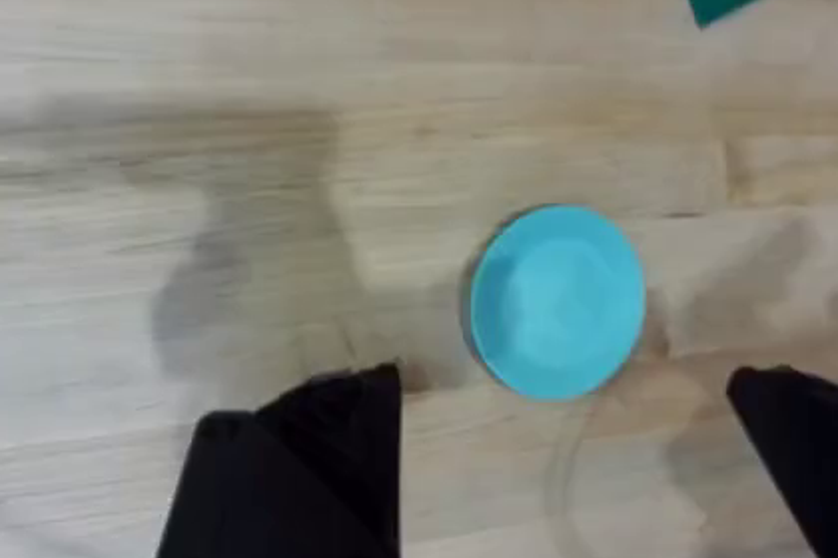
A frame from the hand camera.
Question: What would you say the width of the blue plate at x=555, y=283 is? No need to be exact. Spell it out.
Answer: eleven centimetres

